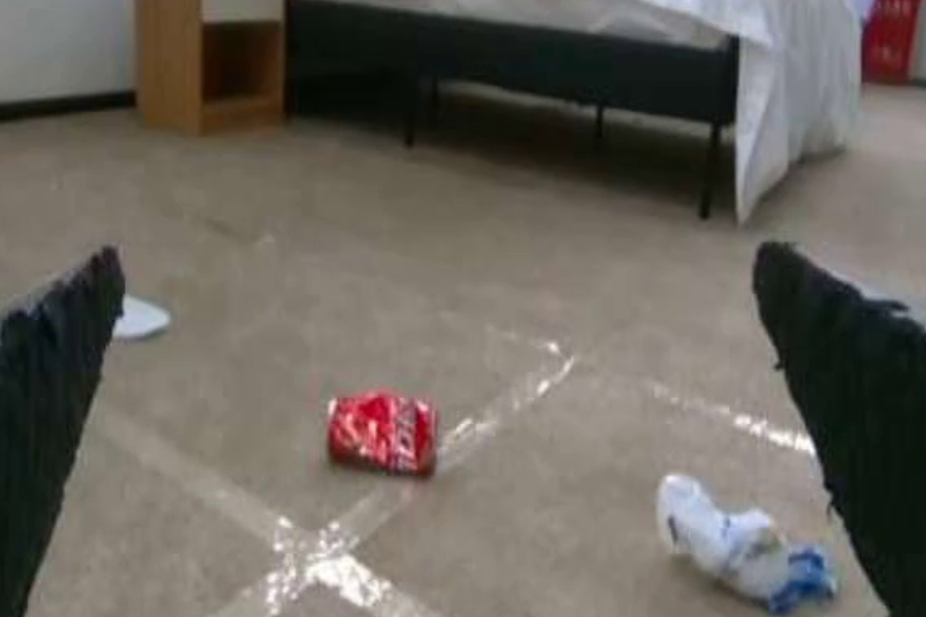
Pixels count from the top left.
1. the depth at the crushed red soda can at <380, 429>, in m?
It's 0.953 metres away.
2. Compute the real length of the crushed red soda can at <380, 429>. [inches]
I make the crushed red soda can at <380, 429> about 5.2 inches.
